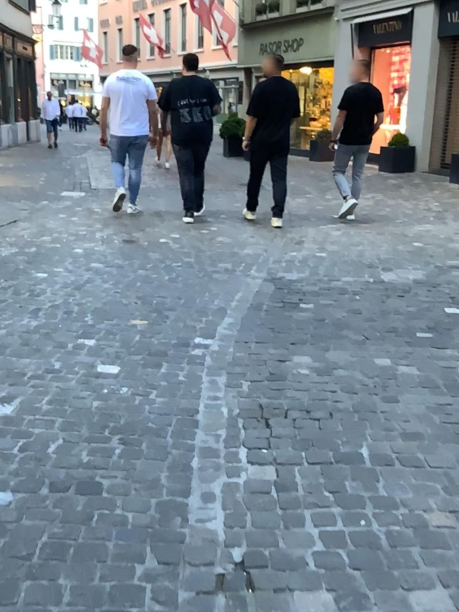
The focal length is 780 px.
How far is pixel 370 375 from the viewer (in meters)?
3.74

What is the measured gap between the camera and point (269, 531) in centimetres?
236

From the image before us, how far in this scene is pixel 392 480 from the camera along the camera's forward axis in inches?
106

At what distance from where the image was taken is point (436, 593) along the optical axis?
2.05m

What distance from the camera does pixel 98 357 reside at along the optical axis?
3.87 meters

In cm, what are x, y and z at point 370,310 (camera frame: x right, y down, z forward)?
(87, 3, 482)

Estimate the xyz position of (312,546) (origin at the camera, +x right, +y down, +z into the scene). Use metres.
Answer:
(0.24, 0.70, 2.28)

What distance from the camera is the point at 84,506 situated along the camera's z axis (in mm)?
2446

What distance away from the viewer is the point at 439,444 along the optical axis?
2.98 m

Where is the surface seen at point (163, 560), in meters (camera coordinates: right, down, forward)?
(-0.19, 0.72, 2.19)

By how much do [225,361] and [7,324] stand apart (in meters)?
1.29

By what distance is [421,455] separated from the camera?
9.48ft

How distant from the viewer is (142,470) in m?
2.73
